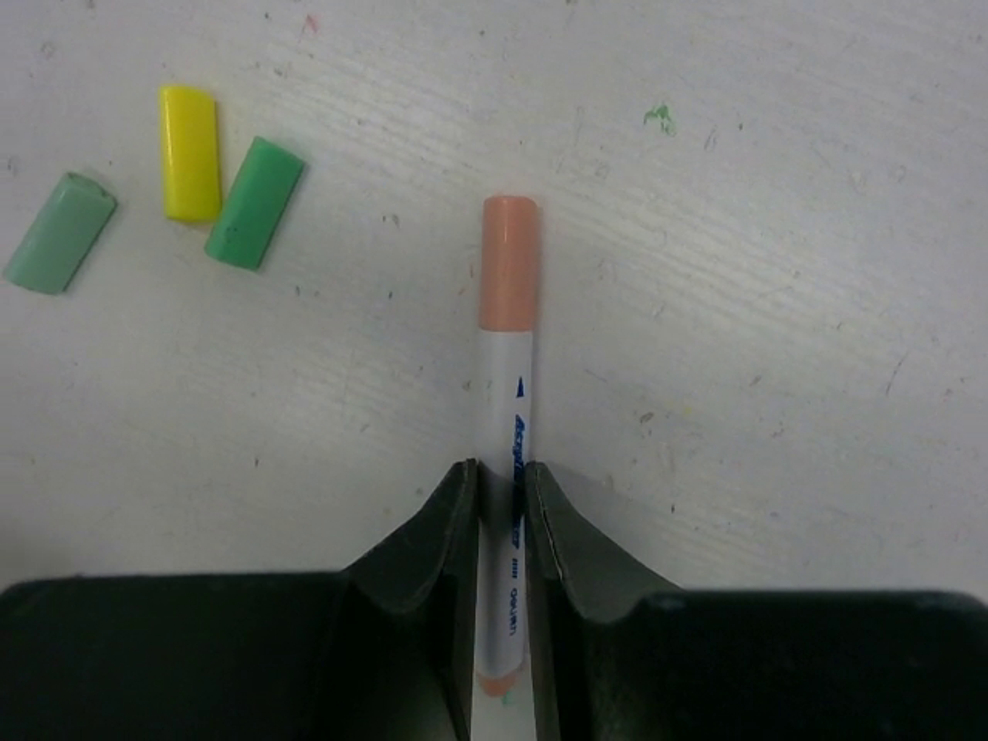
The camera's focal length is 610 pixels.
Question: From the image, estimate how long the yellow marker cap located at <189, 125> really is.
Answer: About 0.031 m.

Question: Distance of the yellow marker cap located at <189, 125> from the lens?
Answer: About 0.142 m.

